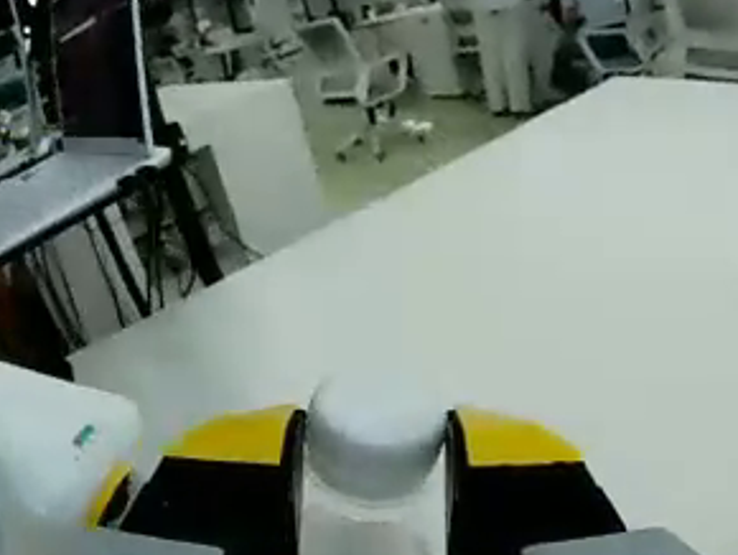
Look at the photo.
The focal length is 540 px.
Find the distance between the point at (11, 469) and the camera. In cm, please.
It's about 11.4 cm away.
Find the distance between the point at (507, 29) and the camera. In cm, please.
It's about 305.3 cm away.
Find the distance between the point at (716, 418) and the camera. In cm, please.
It's about 26.6 cm away.
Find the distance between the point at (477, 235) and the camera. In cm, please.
It's about 54.3 cm away.
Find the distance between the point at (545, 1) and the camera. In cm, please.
It's about 302.3 cm away.
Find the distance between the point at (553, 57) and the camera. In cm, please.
It's about 307.9 cm away.
